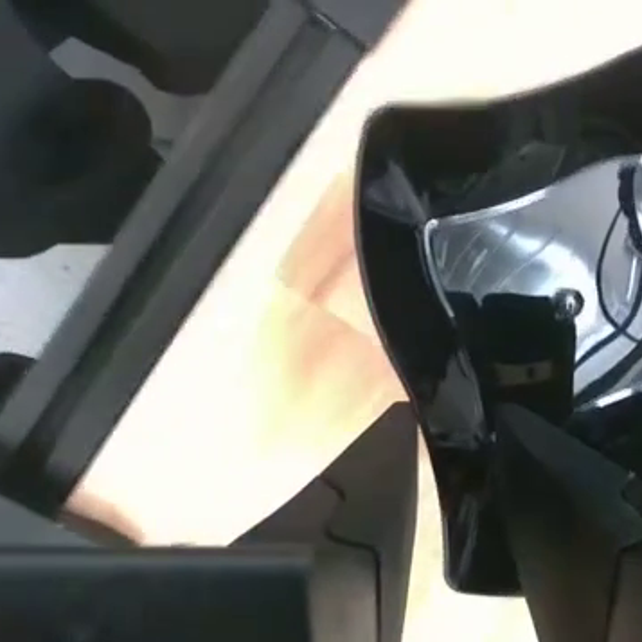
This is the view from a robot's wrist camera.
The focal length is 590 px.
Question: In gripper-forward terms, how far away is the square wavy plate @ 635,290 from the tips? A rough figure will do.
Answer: 1 cm

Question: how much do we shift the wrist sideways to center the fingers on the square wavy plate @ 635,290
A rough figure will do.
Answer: right 3 cm

